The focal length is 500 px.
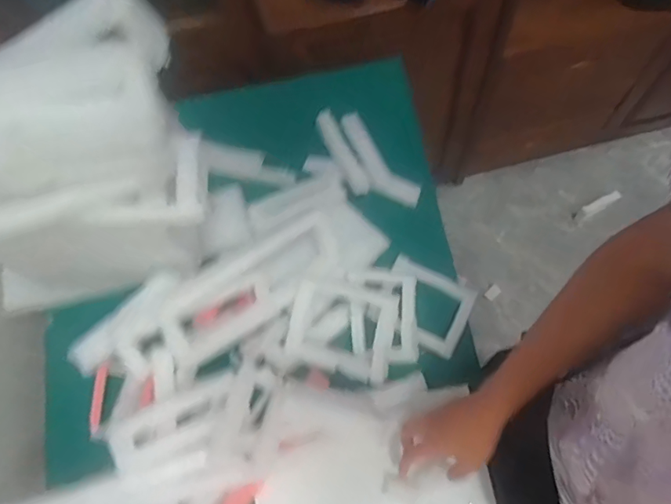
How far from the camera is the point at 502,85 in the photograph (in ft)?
3.88

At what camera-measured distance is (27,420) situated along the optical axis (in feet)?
2.34

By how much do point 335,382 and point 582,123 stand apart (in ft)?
3.73

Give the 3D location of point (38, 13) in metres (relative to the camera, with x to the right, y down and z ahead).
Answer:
(-0.436, -0.351, 0.777)

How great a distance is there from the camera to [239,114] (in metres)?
0.80

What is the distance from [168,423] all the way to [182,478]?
0.224 feet

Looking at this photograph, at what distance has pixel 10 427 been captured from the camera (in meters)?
0.69

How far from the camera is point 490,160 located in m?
1.53

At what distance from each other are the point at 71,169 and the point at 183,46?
1.896 feet

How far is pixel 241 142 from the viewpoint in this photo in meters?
0.81

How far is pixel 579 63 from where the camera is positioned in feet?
3.53

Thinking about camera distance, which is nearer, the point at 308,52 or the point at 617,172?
the point at 308,52

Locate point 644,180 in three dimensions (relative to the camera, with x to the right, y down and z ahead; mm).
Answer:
(941, -218, 1457)

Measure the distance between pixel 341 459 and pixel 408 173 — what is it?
41.6 centimetres

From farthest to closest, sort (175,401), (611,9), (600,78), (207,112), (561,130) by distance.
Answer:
(561,130) > (600,78) > (611,9) > (207,112) > (175,401)

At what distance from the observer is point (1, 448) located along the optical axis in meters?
0.67

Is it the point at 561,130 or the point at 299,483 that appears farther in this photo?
the point at 561,130

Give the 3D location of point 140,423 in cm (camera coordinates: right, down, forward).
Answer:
(-21.7, 19.2, 58.2)

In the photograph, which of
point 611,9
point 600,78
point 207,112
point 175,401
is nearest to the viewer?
point 175,401

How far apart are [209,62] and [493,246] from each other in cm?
96.5

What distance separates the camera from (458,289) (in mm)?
688

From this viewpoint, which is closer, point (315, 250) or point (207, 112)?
point (315, 250)

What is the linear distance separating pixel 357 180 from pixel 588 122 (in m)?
0.96
